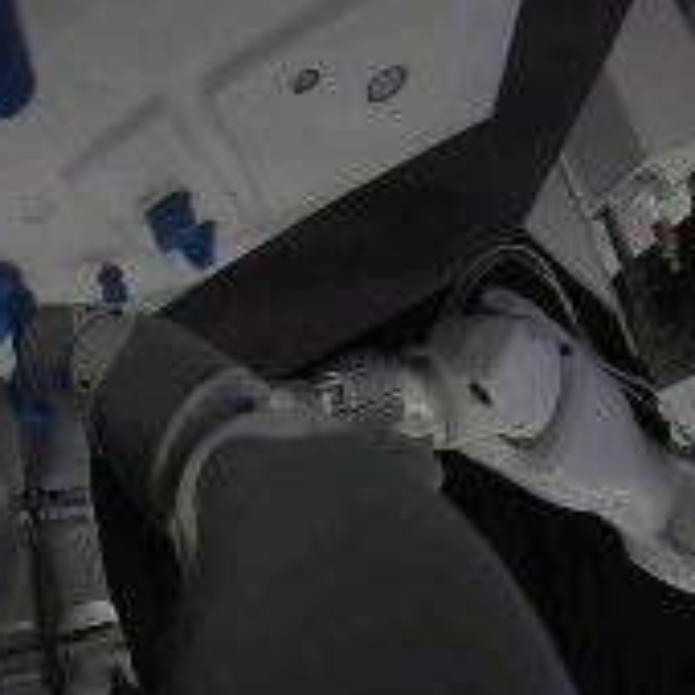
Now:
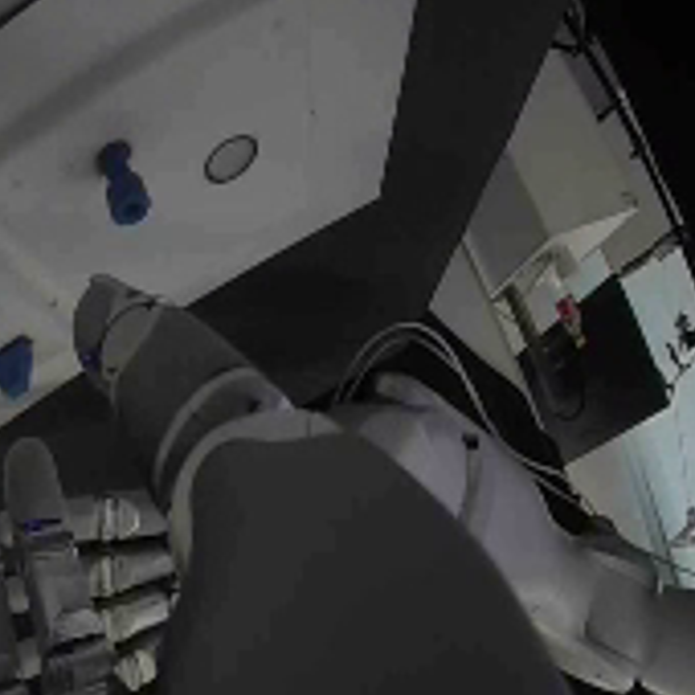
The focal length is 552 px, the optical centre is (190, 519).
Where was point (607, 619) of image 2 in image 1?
[685, 521]
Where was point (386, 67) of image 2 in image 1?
[505, 16]
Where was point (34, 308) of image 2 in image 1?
[223, 197]
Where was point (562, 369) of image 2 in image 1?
[656, 294]
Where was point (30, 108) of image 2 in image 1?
[257, 42]
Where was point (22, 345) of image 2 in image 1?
[209, 228]
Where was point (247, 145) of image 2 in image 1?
[399, 73]
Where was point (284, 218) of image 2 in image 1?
[418, 133]
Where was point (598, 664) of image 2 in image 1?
[676, 562]
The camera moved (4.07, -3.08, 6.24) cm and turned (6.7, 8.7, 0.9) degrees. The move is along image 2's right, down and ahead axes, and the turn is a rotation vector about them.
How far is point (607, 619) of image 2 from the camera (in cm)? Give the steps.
In image 1: (685, 521)
Lens distortion: too large to triangulate
Estimated depth ≈ 44.2 cm
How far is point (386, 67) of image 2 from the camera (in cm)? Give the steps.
In image 1: (505, 16)
Lens distortion: too large to triangulate
Estimated depth ≈ 18.4 cm
